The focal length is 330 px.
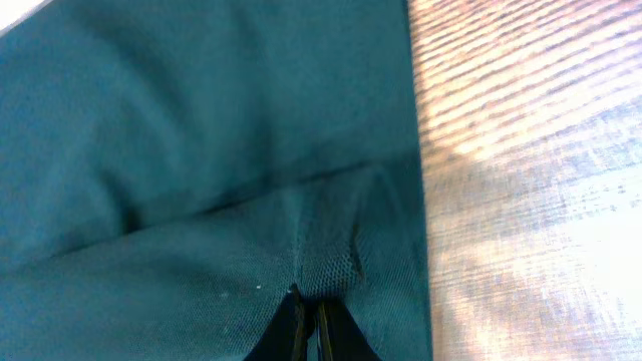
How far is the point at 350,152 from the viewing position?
119mm

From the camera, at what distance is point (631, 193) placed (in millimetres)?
96

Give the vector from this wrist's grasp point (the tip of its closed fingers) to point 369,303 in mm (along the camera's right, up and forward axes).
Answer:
(20, -12, 29)

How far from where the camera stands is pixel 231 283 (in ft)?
0.457

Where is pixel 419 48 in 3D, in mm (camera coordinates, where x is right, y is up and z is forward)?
(34, 44, 108)

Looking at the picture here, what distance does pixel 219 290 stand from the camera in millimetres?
141

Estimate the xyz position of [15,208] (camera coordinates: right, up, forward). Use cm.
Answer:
(-17.1, -1.6, 18.2)

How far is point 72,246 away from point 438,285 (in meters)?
0.183

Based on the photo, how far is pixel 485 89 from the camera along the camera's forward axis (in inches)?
4.09

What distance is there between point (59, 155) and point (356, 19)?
0.159 metres

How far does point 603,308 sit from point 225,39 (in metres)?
0.160

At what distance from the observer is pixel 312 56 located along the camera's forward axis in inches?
4.59

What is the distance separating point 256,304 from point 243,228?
0.033 meters

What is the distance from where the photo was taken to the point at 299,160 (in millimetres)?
126

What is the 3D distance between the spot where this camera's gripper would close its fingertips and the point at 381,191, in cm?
4.4

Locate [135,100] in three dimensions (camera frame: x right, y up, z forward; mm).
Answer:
(-80, 34, 141)

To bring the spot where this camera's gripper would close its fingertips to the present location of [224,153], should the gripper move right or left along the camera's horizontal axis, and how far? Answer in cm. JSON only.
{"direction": "left", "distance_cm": 3.9}

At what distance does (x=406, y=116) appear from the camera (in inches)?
4.36

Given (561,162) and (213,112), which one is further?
(213,112)

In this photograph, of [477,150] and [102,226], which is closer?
[477,150]

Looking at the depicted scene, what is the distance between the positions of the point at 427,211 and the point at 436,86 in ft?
0.141

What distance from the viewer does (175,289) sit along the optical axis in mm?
148

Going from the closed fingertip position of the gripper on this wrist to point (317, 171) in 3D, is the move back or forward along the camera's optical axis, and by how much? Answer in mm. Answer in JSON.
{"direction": "forward", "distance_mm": 29}

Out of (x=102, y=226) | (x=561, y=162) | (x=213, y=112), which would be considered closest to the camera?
(x=561, y=162)

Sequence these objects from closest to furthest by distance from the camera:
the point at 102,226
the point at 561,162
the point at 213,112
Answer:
the point at 561,162 → the point at 213,112 → the point at 102,226

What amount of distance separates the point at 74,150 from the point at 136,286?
0.073 metres

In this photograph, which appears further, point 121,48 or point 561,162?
point 121,48
